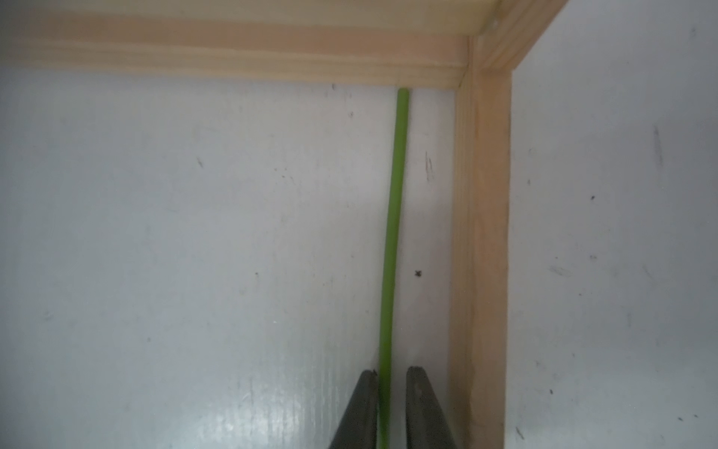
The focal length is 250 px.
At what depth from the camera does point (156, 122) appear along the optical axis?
0.308 feet

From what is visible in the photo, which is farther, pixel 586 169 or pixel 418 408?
pixel 586 169

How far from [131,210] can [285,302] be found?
0.065 metres

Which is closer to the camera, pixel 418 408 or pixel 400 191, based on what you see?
pixel 418 408

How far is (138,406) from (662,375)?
20.2 cm

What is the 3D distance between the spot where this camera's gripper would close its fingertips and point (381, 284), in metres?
0.033

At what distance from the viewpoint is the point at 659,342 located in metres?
0.099

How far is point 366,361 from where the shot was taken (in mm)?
95

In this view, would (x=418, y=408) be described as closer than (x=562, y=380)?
Yes

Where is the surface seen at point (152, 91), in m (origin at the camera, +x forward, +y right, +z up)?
(0.094, -0.084, 0.050)

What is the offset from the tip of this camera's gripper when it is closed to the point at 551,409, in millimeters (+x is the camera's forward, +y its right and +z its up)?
(3, 68, -13)

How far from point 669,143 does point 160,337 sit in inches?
8.45

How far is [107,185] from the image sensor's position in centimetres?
9.2

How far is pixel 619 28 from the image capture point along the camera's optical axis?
105 millimetres

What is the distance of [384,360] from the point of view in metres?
0.094

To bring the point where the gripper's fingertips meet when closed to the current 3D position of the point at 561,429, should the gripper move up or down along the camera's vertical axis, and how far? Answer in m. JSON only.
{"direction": "down", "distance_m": 0.021}

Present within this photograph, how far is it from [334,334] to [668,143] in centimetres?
15.5

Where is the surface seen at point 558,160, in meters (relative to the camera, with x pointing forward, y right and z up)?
(0.100, 0.072, 0.028)

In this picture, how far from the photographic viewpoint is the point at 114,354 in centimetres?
9.2

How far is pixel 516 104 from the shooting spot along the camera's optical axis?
0.101 meters

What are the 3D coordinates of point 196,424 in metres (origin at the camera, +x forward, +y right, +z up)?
(0.092, -0.067, -0.065)

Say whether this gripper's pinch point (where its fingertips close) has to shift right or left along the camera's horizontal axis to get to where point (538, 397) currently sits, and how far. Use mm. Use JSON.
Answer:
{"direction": "right", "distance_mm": 62}

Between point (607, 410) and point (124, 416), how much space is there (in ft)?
0.603

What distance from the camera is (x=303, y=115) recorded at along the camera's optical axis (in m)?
0.097

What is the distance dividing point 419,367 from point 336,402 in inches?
1.34
